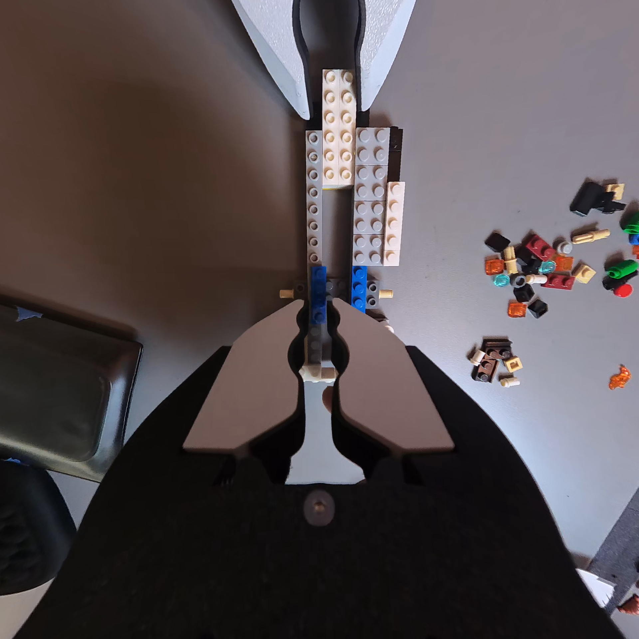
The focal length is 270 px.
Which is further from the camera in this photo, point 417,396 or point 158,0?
point 158,0

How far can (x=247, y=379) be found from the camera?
0.269 ft

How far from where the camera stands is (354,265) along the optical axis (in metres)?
0.143

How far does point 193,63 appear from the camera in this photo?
0.133 meters

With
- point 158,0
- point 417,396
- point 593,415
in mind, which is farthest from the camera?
point 593,415

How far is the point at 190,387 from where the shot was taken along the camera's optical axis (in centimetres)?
7.9

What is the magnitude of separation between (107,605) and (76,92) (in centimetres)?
20.6

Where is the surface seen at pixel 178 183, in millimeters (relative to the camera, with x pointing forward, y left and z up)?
(147, 77, 75)

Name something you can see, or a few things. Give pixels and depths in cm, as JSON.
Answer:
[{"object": "blue plate", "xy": [319, 294], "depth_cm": 14.7}]

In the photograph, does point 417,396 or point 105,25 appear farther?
point 105,25

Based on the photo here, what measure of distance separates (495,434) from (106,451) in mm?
225

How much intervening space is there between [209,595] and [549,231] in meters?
0.208

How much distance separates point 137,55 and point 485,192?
0.191 meters

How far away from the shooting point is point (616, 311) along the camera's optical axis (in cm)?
16.6

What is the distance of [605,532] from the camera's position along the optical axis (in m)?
0.213

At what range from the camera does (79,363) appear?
0.524ft

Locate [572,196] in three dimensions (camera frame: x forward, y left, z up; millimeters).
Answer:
(148, -140, 68)

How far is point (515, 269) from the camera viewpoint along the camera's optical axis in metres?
0.153
